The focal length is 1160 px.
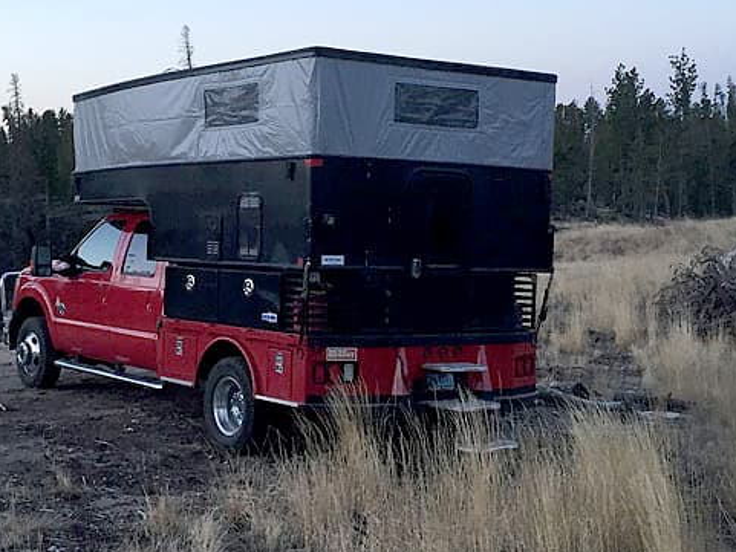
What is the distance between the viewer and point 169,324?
10396 mm

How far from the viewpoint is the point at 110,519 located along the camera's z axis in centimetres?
733

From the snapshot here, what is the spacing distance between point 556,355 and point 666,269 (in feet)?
30.1

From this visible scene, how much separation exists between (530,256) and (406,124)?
167 cm

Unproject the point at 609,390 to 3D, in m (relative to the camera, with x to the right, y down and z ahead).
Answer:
(2.64, 1.25, 12.95)

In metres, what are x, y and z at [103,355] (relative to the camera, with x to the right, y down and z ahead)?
(-2.71, 0.82, 11.71)

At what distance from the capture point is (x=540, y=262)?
10.2 meters

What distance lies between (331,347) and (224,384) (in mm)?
1378

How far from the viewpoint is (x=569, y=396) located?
1142cm

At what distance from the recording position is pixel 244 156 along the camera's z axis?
942cm

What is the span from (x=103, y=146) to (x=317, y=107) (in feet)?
11.6

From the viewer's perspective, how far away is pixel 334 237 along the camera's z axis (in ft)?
28.8

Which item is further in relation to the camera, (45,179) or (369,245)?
(45,179)

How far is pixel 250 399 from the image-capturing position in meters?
9.32

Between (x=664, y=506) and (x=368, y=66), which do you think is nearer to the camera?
(x=664, y=506)

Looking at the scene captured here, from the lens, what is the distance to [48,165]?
63.4m

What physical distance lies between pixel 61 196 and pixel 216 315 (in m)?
54.6

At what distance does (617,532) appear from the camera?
614 cm

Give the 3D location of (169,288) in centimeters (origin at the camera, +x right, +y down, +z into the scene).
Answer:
(-180, 11, 1037)

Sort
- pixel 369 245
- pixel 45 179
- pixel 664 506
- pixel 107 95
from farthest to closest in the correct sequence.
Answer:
pixel 45 179 → pixel 107 95 → pixel 369 245 → pixel 664 506

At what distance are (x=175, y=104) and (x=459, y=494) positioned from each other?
16.8 ft

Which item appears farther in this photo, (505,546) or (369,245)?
(369,245)

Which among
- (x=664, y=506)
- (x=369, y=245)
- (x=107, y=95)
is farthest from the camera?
(x=107, y=95)
